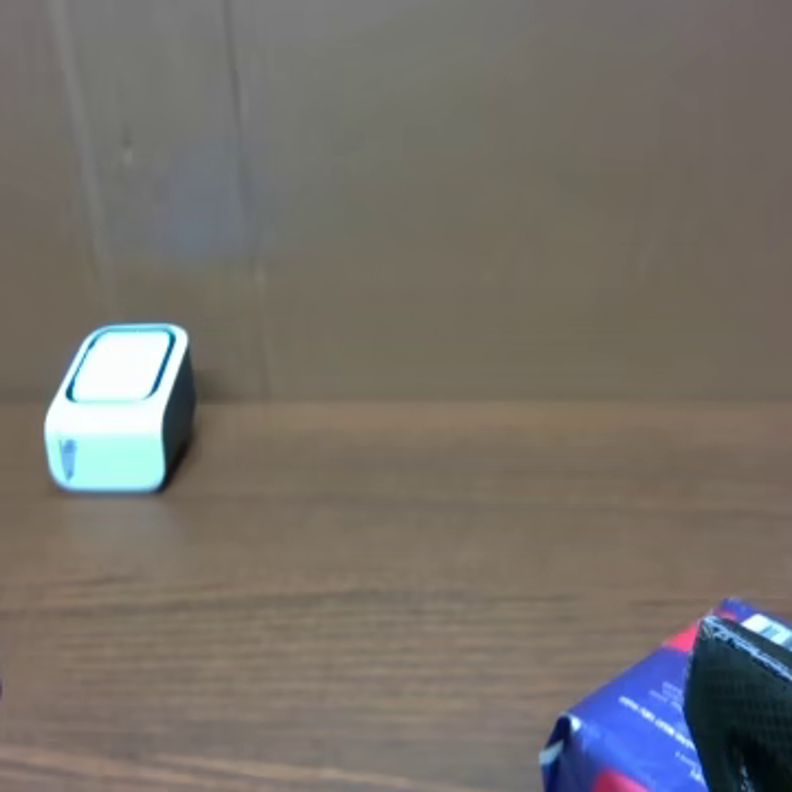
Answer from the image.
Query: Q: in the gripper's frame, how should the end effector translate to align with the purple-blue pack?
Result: Right 3.7 in / down 5.4 in
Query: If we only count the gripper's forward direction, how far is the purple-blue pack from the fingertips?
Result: 3.8 in
